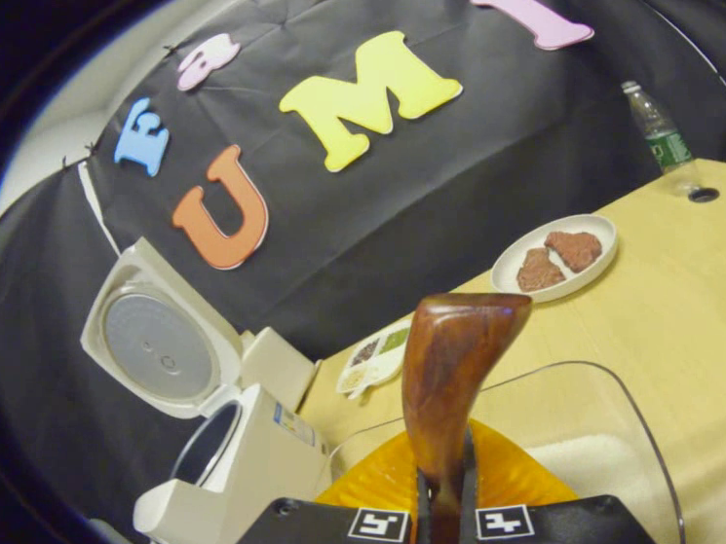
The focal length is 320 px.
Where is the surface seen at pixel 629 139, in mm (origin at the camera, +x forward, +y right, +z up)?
(441, 549, 368)

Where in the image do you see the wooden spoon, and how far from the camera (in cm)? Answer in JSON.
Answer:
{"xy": [451, 374], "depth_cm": 7.9}

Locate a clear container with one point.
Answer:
(597, 414)

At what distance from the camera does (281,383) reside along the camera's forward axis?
0.602m

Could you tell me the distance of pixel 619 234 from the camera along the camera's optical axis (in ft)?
1.182

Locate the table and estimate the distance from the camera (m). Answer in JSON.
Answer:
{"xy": [696, 354], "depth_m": 0.132}

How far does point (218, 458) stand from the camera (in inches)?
9.01

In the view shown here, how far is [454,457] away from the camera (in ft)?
0.281

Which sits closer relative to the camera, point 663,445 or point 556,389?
point 663,445

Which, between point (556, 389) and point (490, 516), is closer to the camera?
point (490, 516)

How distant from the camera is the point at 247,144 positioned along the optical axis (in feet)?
2.265

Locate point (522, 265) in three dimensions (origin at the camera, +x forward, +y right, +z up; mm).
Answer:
(462, 258, 17)

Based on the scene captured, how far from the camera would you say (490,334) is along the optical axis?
0.075 meters

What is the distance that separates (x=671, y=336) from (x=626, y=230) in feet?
0.883

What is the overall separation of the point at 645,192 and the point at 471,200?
0.375 metres

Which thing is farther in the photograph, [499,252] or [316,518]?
[499,252]

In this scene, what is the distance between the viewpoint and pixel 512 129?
0.535 metres

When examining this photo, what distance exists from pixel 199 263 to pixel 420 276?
0.583m

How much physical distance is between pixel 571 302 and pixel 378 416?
30.6 centimetres

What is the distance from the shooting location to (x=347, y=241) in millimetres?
720
